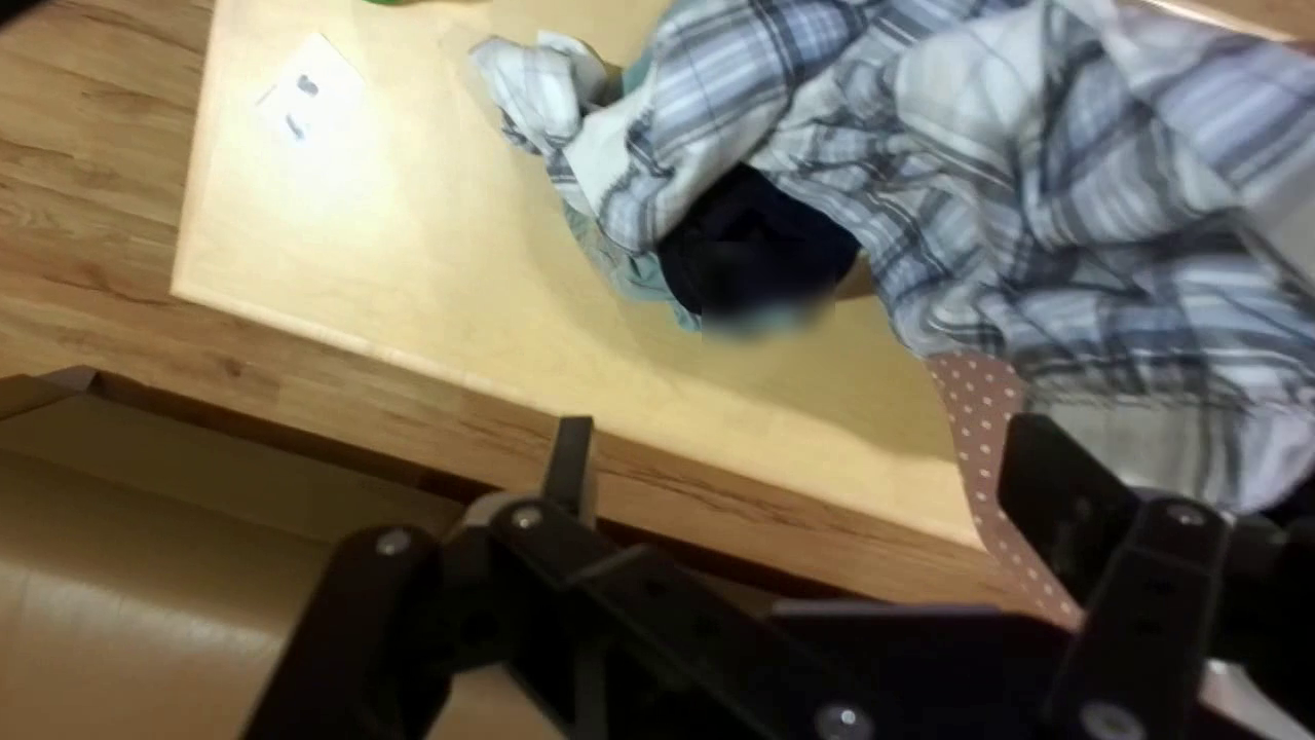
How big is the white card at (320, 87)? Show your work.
Real span ≈ 8.8 cm
Endpoints: (278, 135), (345, 59)
Span in the image = sqrt((345 - 278)^2 + (135 - 59)^2) = 101 px
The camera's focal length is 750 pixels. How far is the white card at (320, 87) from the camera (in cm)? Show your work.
Depth = focal length * real span / span in the image = 750 * 8.8 / 101 = 65.3 cm
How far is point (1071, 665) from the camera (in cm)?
7.6
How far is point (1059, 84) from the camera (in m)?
0.316
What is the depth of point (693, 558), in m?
1.277
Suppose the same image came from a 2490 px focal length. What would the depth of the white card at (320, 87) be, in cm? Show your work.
Depth = focal length * real span / span in the image = 2490 * 8.8 / 101 = 217.0 cm
